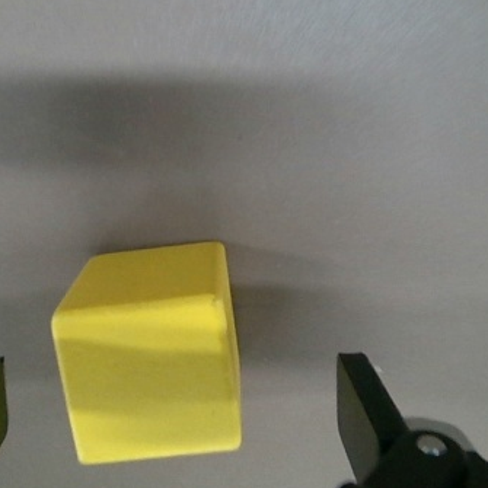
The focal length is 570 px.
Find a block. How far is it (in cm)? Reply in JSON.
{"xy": [152, 370], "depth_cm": 15.6}
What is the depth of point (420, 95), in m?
0.19
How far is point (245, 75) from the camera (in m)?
0.19
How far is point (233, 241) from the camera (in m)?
0.20
